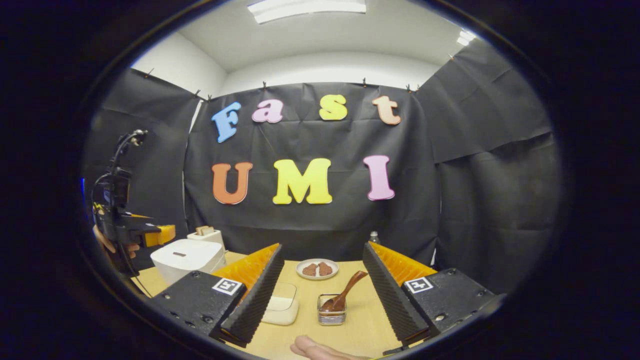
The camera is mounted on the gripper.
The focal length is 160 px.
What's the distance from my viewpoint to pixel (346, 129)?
Roughly 1028 millimeters
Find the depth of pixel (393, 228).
Roughly 900 millimeters
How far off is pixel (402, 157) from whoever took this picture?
Roughly 941 millimeters
